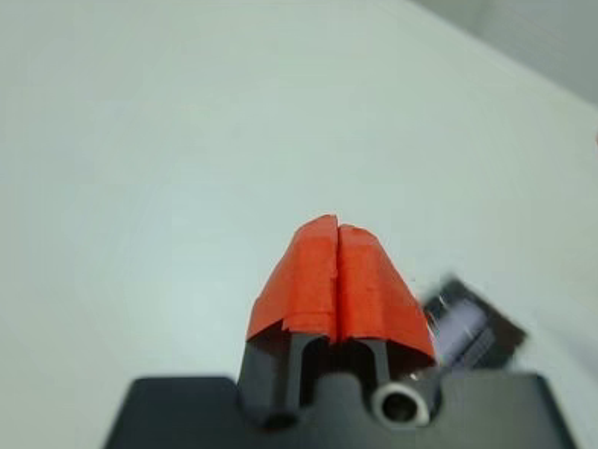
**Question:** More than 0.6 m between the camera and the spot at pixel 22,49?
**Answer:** No

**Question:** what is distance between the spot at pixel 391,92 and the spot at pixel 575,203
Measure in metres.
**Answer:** Estimated: 0.242 m.

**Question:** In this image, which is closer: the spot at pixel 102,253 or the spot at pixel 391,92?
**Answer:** The spot at pixel 102,253 is closer to the camera.

